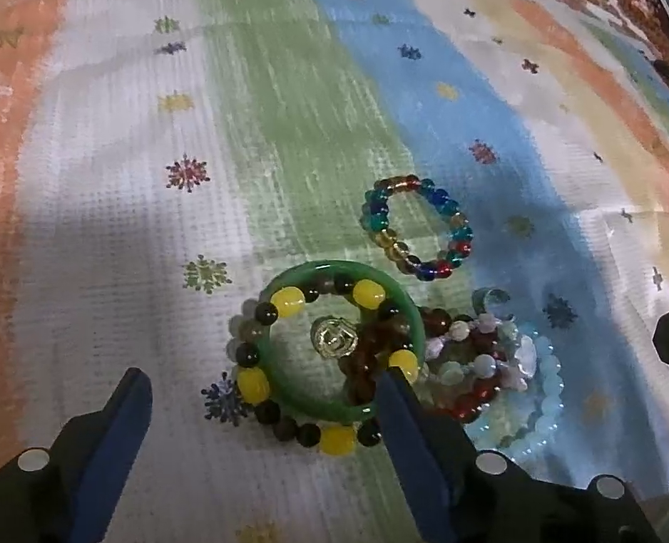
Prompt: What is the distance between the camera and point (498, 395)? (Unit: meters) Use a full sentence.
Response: From the lens, point (498, 395) is about 0.198 m away.

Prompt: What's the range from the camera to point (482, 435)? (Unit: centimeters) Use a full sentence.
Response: From where the picture was taken, point (482, 435) is about 18.6 cm away.

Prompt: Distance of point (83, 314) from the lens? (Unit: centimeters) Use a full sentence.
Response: Along the camera's viewing axis, point (83, 314) is 16.2 cm out.

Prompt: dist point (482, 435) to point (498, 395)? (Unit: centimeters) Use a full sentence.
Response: The estimated distance from point (498, 395) to point (482, 435) is 2.2 cm.

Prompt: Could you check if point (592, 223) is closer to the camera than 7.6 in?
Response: no

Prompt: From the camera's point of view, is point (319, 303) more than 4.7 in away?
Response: yes

